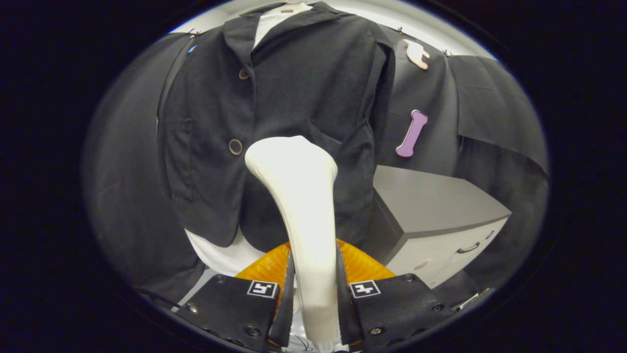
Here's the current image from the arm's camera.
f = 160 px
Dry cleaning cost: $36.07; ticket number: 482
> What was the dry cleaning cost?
The dry cleaning cost was $36.07.
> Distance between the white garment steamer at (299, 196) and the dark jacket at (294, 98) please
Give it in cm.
14.6 centimetres
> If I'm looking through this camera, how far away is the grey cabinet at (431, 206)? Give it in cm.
23.9 centimetres
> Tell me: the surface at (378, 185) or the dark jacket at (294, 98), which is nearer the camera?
The dark jacket at (294, 98)
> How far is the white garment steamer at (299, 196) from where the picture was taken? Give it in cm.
12.7 centimetres
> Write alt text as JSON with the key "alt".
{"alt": "Wrist-camera view of a gripper in front of a hanging dark jacket, with a grey cabinet to the right"}
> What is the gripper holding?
A white handheld device, possibly a garment steamer
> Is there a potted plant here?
No, there isn't.
